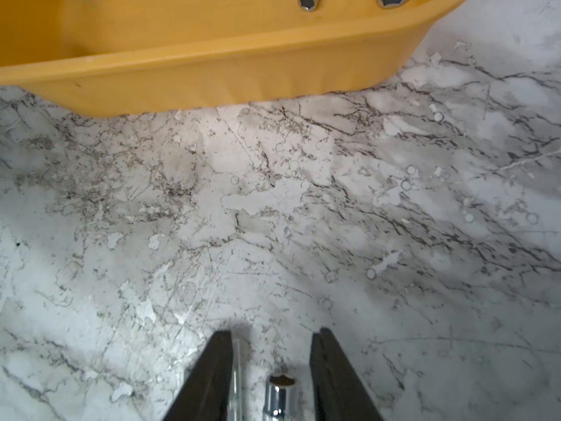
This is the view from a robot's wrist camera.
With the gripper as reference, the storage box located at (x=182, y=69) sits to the left.
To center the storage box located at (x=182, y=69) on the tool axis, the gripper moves 4 centimetres to the left and 7 centimetres up.
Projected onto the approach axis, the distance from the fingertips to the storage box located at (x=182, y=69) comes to 7 centimetres.
